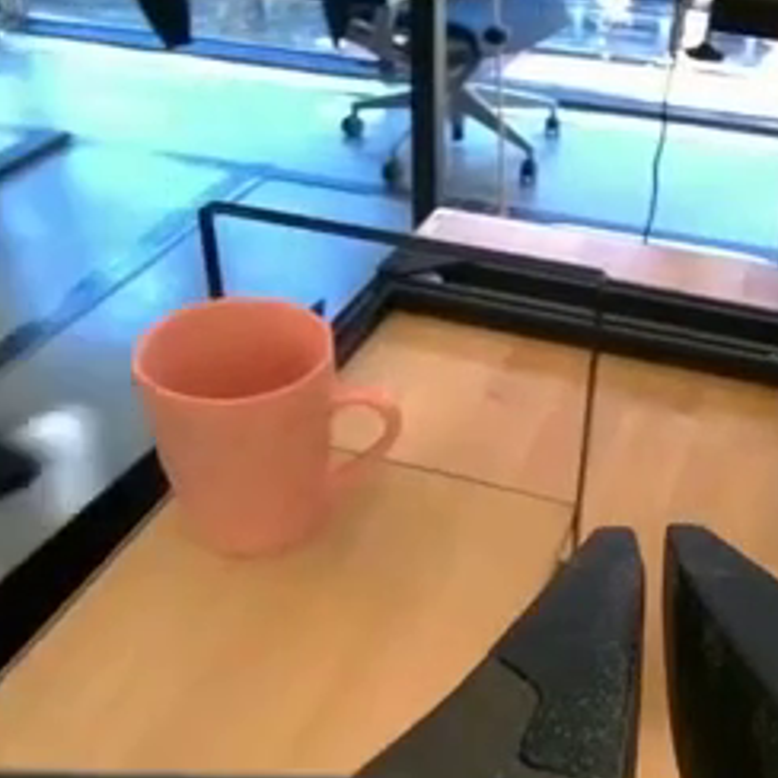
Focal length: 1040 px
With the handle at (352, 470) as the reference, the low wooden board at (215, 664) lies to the left in the picture.
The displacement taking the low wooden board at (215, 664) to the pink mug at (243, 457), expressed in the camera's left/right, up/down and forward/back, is 0.3 inches to the right, 3.5 inches up and 0.7 inches forward.
